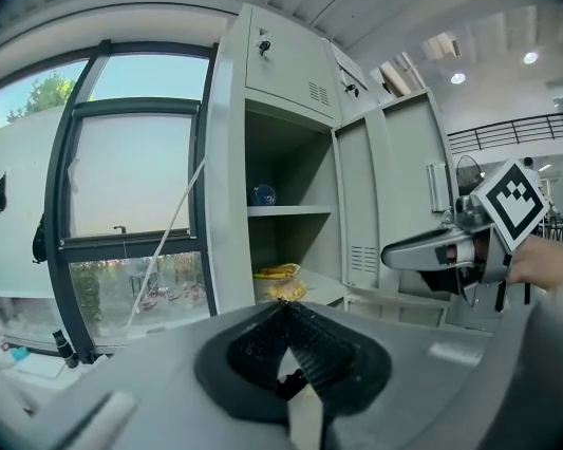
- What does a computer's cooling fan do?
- It moves air through the computer to carry heat away from its parts.
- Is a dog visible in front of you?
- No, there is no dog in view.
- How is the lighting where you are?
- The space is brightly lit, with daylight from the windows and ceiling lights on.
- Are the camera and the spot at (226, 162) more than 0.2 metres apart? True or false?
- true
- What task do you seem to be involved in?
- Putting items in or taking them out of a cabinet.
